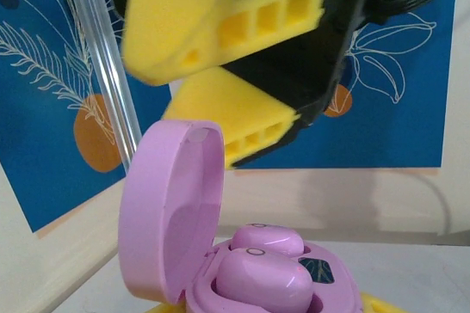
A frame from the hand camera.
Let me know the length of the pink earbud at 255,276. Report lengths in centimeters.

2.0 cm

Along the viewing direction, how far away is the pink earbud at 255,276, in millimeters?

68 mm

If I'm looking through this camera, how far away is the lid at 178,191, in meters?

0.088 m

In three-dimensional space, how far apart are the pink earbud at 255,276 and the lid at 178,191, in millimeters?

33 mm

